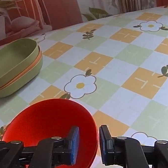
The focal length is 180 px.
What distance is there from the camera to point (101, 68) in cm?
33.9

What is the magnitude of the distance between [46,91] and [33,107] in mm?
132

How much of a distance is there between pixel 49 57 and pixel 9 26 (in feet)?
1.023

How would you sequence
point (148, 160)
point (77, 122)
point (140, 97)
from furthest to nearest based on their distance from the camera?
point (140, 97) > point (77, 122) > point (148, 160)

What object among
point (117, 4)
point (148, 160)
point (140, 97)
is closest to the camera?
point (148, 160)

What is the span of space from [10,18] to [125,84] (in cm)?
49.7

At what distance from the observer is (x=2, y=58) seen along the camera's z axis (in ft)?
1.369

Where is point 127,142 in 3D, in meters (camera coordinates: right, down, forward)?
(0.023, 0.031, 0.093)

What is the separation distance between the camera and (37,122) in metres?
0.199

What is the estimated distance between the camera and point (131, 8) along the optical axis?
2.045 ft

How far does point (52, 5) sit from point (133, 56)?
0.386m

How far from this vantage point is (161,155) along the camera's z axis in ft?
0.247

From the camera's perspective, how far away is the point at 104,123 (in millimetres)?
254

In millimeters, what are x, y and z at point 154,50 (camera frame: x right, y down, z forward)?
(137, -65, 339)

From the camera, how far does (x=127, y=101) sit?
0.887 ft

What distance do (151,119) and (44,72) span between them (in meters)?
0.230

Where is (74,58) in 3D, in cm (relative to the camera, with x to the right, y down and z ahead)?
(-2.0, -5.2, 38.2)

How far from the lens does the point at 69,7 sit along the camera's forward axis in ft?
1.979

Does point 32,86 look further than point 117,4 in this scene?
No

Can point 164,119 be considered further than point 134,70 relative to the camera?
No

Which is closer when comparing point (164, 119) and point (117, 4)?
point (164, 119)

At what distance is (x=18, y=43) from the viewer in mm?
416

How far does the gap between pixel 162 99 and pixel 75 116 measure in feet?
0.476
